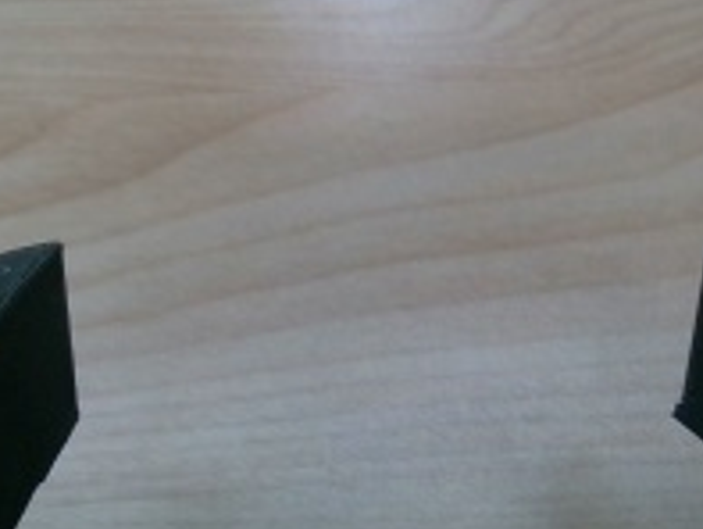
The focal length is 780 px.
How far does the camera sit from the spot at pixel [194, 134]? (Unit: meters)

Approximately 0.162 meters.

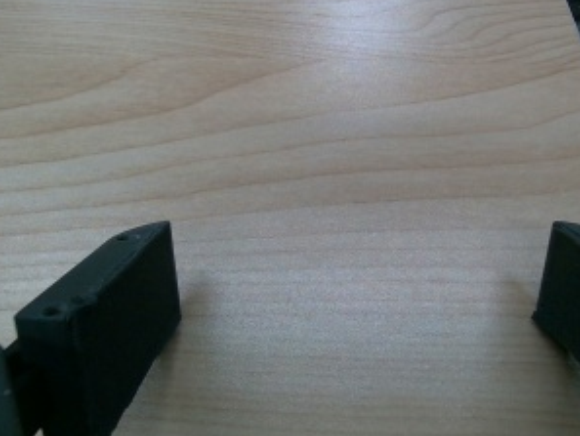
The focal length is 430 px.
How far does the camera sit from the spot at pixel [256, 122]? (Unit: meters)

Approximately 0.128 meters.

